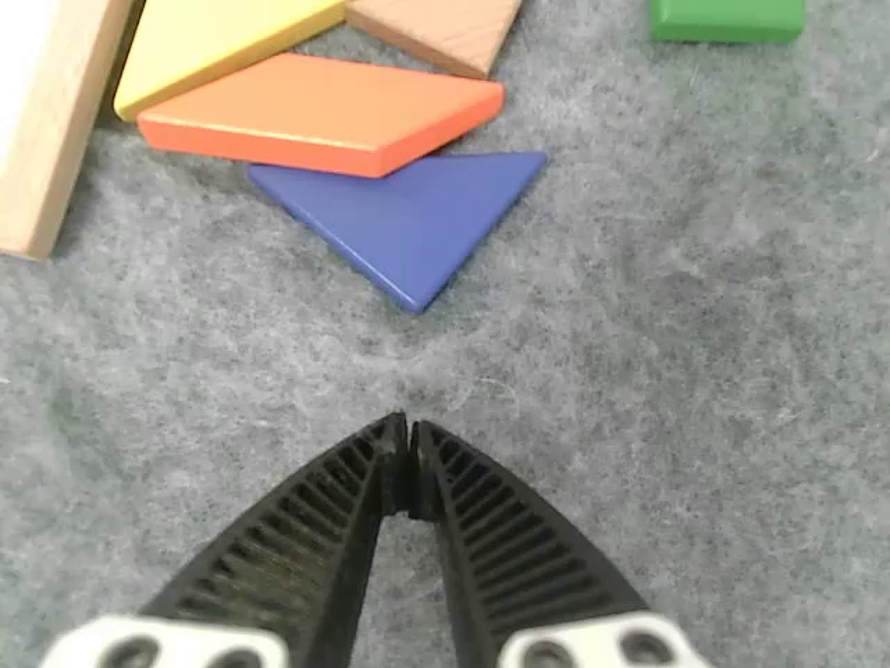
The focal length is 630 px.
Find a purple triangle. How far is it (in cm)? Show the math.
Location: (409, 216)
Opposite edges: (396, 171), (402, 304)
Apparent size = √((402 − 396)² + (304 − 171)²) = 133 px
True size ≈ 2.9 cm
Distance from the camera = focal length × true size ÷ apparent size = 630 × 2.9 ÷ 133 = 13.7 cm
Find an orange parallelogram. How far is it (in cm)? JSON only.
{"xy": [320, 114], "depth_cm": 13.2}
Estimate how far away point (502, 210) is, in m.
0.14
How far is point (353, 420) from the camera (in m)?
0.14
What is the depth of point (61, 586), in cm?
12.6
